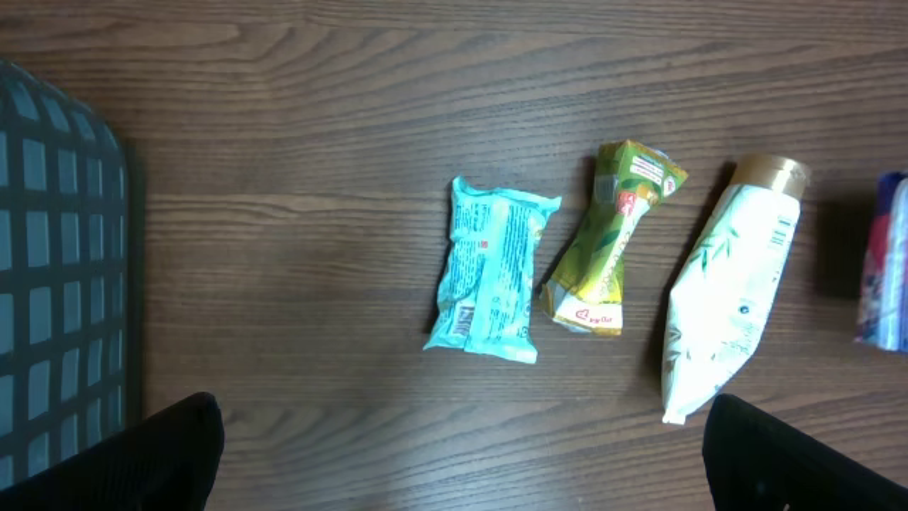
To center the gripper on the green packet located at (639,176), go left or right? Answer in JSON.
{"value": "right"}

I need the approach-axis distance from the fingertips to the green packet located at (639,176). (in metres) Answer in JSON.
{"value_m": 0.22}

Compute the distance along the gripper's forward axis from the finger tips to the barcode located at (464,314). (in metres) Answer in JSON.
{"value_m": 0.21}

